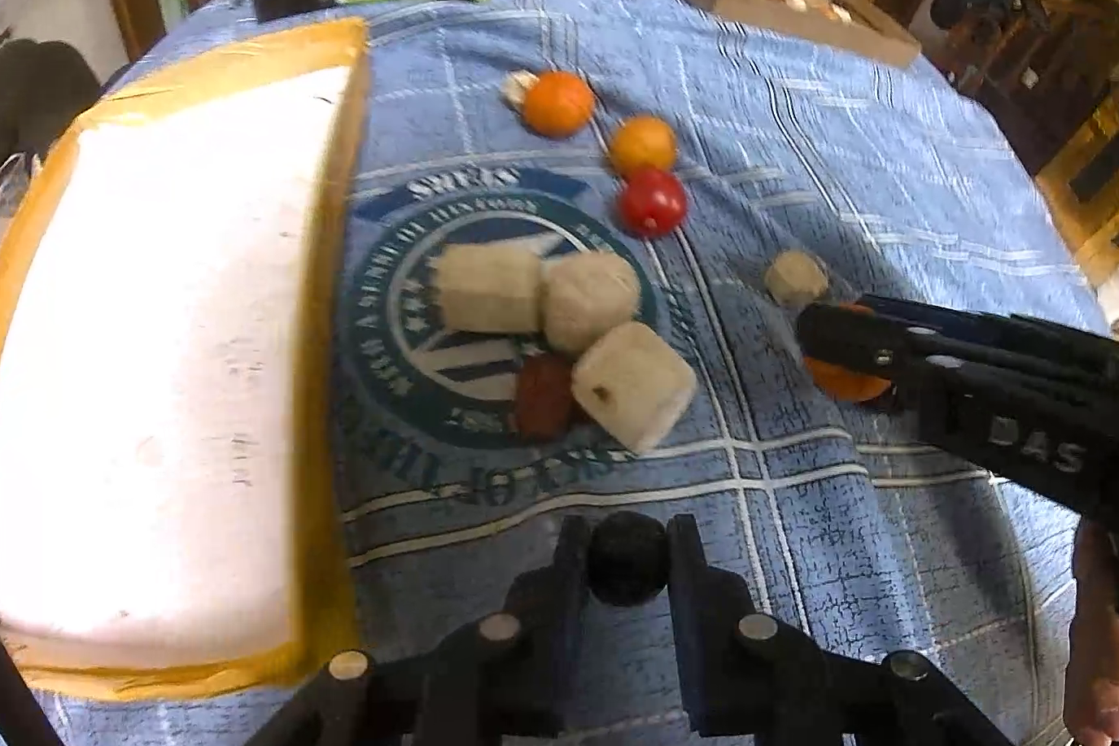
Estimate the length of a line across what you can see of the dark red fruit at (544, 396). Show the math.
Physical span ≈ 2.9 cm
Endpoints: (544, 354), (544, 441)
Span in the image = 441 - 354 = 87 px
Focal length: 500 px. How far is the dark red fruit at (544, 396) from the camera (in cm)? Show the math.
Distance = focal length · physical span / span in the image = 500 · 2.9 / 87 = 16.7 cm
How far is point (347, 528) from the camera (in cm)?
13.3
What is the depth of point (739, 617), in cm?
8.4
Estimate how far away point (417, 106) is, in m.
0.219
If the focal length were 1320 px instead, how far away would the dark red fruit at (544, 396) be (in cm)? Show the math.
Distance = focal length · physical span / span in the image = 1320 · 2.9 / 87 = 44.0 cm
